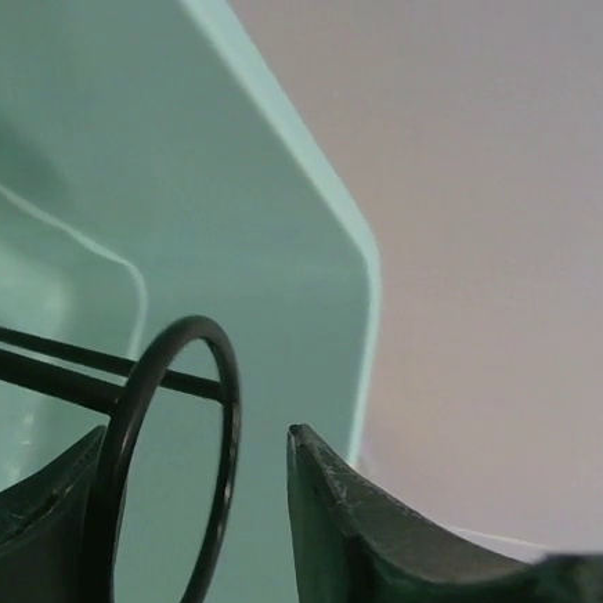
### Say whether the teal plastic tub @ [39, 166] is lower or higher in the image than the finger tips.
higher

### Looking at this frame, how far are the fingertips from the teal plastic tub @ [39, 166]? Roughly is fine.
about 4 in

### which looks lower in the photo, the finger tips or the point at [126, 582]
the point at [126, 582]

